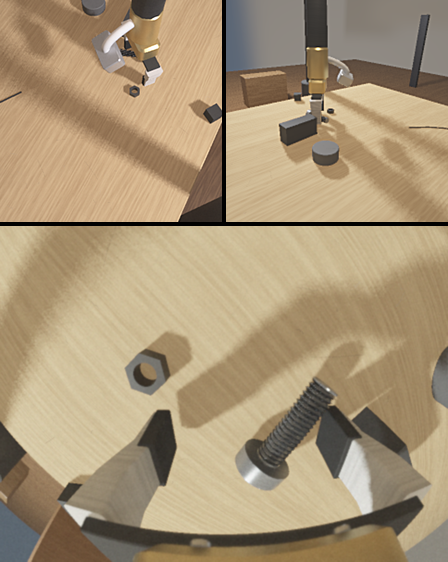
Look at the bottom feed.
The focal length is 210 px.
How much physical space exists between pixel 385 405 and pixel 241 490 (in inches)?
4.70

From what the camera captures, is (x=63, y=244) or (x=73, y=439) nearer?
(x=63, y=244)

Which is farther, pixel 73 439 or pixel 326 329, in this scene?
pixel 73 439

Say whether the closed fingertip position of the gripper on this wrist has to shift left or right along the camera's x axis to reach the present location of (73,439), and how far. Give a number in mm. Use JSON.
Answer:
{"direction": "left", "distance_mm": 126}

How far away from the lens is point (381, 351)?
99 millimetres

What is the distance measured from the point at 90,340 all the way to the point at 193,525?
0.172 m

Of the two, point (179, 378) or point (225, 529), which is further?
point (225, 529)

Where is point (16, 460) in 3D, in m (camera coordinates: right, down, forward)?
(-0.282, 0.090, 0.176)

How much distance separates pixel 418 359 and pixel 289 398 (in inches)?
4.01

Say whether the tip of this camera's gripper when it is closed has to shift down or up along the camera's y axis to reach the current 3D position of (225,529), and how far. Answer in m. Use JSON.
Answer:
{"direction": "down", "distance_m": 0.108}

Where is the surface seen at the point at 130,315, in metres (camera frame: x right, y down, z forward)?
(-0.047, -0.039, 0.092)

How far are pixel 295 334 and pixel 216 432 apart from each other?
0.069 metres

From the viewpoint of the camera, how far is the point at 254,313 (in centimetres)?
9.3

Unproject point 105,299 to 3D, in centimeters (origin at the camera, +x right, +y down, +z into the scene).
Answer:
(-6.1, -4.8, 8.8)

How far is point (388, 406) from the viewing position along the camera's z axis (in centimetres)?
11.4

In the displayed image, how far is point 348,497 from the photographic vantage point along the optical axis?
6.08 inches

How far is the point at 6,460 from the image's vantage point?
152 mm

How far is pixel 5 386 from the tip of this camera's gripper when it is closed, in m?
0.198

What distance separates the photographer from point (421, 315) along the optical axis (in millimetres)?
87

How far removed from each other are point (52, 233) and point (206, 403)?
14.2cm

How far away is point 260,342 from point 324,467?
0.338ft

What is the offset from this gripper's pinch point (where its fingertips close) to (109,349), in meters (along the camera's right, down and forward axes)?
(-0.074, -0.042, -0.008)

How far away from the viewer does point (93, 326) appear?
94 mm

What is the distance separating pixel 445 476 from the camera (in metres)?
0.164

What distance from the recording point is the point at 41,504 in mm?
1494
